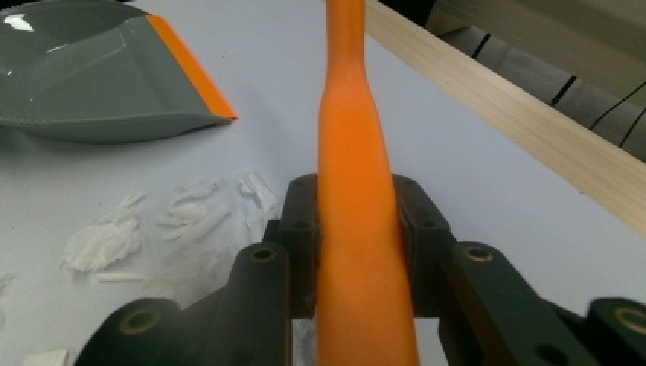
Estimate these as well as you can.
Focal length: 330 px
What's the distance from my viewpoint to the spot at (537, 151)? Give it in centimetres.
25.4
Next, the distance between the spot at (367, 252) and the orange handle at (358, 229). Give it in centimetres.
0.6
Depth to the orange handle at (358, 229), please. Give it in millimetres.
80
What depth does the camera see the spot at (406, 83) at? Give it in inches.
10.6
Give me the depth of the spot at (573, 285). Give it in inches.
6.4
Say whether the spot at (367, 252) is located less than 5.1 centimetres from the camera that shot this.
Nope.
